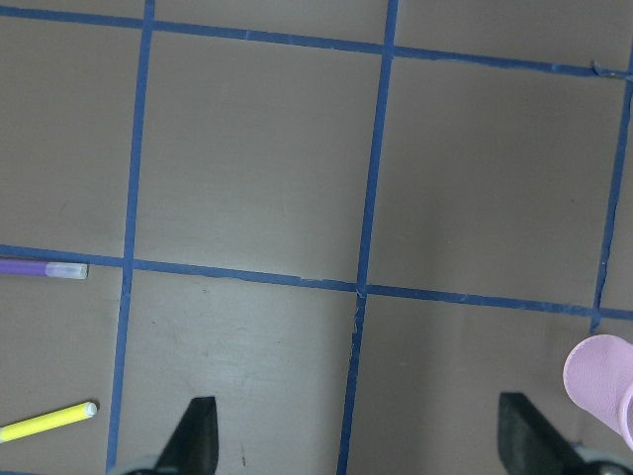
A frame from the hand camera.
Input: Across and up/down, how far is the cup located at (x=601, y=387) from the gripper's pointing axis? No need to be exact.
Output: 25 centimetres right, 11 centimetres down
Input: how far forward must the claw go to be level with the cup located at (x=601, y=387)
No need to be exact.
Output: Roughly 26 centimetres
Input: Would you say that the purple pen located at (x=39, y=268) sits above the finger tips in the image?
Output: Yes
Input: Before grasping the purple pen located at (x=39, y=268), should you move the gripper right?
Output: No
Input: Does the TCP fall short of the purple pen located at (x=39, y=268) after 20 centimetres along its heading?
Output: Yes
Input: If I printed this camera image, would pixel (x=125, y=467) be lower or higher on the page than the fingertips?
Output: Lower
